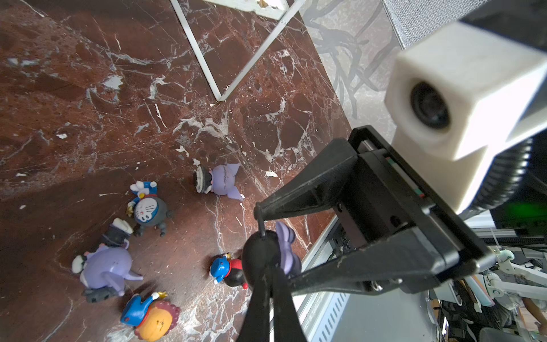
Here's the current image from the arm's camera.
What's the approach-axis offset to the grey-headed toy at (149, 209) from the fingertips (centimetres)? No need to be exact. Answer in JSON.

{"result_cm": 9}

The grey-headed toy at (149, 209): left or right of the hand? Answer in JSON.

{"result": "left"}

